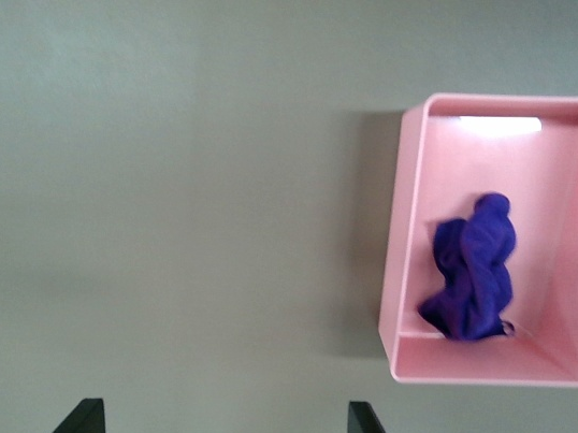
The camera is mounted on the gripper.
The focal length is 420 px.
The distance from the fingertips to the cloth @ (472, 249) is 427 mm.
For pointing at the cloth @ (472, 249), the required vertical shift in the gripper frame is up.
